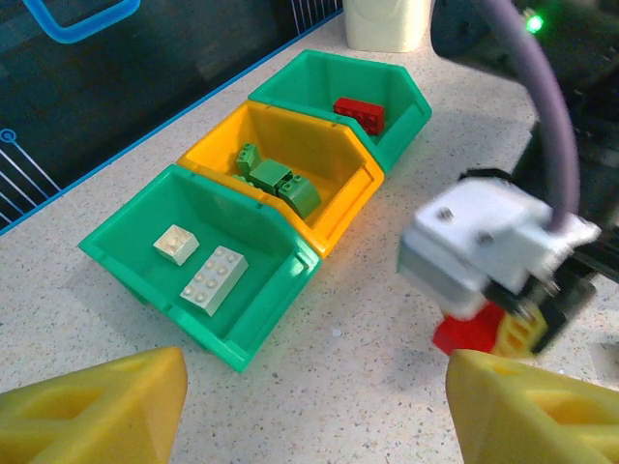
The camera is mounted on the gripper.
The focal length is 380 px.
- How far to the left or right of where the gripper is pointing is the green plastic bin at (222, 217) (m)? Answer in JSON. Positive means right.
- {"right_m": -0.098}
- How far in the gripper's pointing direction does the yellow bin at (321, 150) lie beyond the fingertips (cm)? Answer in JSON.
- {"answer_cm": 34.6}
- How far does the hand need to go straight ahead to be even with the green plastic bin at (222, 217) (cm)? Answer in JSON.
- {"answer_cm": 29.0}
